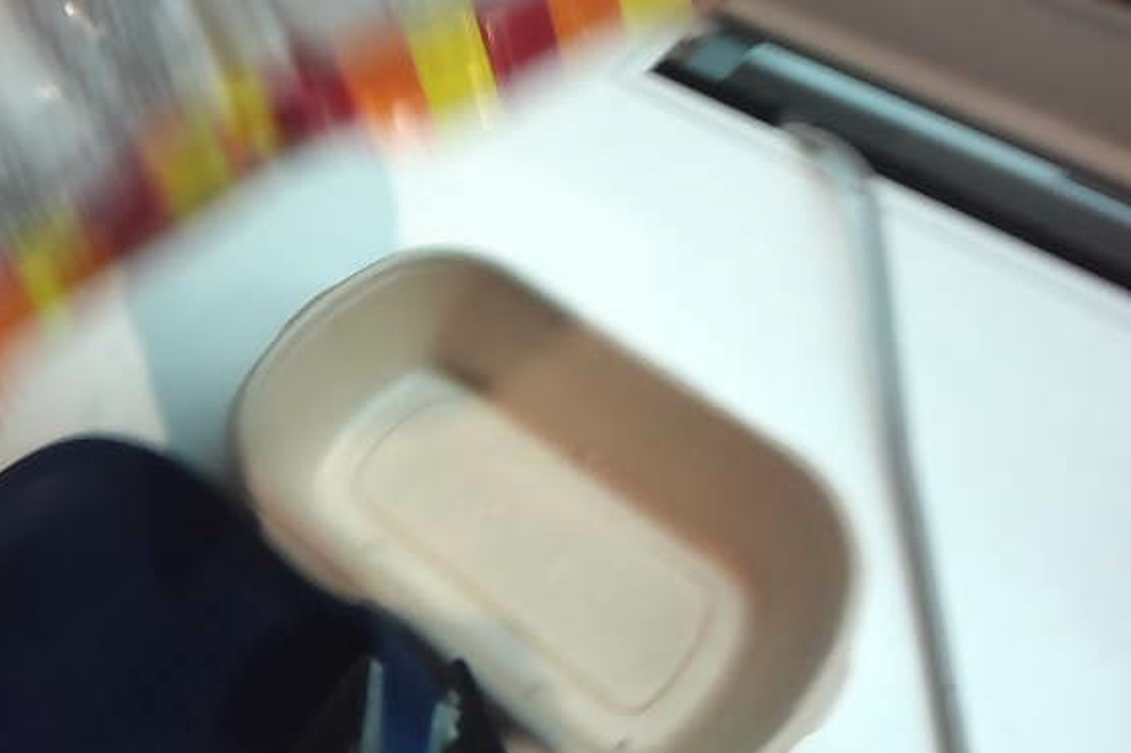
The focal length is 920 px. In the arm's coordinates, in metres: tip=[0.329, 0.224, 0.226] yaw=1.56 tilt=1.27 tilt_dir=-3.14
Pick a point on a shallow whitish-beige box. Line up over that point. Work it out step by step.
Shallow whitish-beige box: pixel (552, 550)
Going straight down, the gripper lands: below the image
Offset right in the image ≈ 0.021 m
Offset up in the image ≈ 0.108 m
Image right, in the arm's axes = (cos(yaw), sin(yaw)) = (cos(1.56), sin(1.56)) = (0.011, 1.000)
Image up, in the arm's axes = (-sin(yaw), cos(yaw)) = (-1.000, 0.011)
Move = offset right × image right + offset up × image up = 0.021 × (0.011, 1.000) + 0.108 × (-1.000, 0.011) = (-0.108, 0.022) m
Target = tip + move = (0.329, 0.224) + (-0.108, 0.022) = (0.221, 0.246) m
Distance to move = √((-0.108)² + 0.022²) = 0.110 m
Already lined up (within 0.02 m)? 0.110 ≥ 0.02, so no
